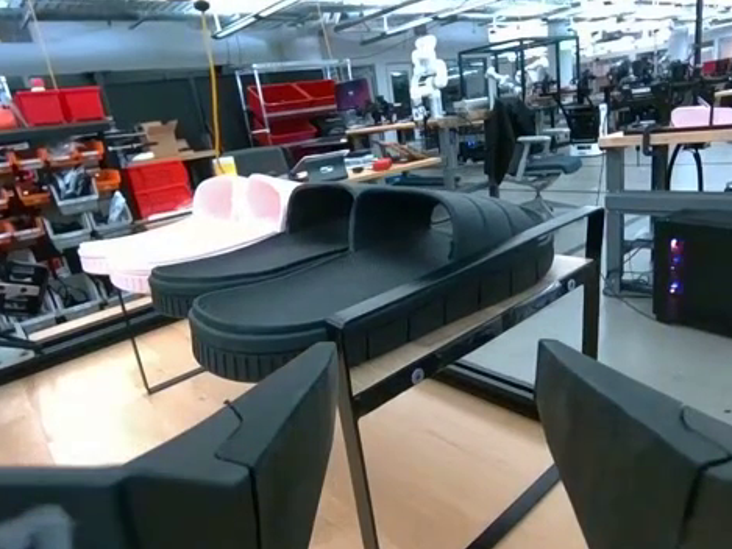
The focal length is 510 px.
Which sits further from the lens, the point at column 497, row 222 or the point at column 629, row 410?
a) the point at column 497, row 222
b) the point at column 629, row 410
a
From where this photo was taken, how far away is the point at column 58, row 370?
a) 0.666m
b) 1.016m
a
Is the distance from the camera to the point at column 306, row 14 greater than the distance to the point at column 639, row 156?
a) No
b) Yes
b
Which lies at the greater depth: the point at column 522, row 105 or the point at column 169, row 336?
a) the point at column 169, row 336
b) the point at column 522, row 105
b
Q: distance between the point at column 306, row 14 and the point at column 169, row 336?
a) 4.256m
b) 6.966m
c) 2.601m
a
